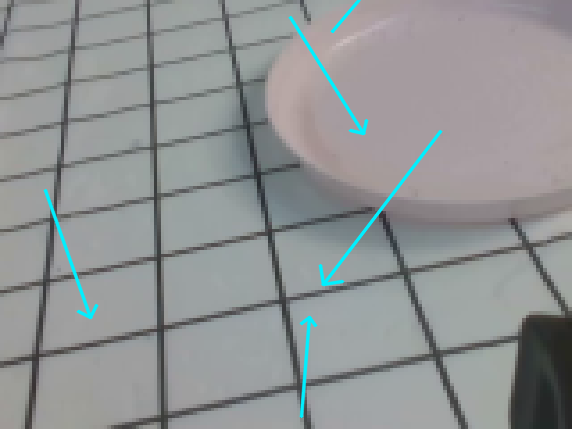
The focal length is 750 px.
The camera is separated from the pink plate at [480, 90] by 37.1 centimetres.
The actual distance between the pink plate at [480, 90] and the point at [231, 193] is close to 13.3 centimetres.
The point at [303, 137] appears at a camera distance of 36.6 centimetres.
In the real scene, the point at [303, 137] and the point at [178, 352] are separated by 12.7 centimetres, point to point.
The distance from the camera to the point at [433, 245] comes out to 30.7 centimetres.
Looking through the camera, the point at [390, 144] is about 35.5 centimetres away.
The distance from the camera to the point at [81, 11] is 54.2 centimetres.
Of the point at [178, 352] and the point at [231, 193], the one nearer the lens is the point at [178, 352].
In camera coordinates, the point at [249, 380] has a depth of 27.6 centimetres.
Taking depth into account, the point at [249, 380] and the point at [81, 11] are 36.1 centimetres apart.
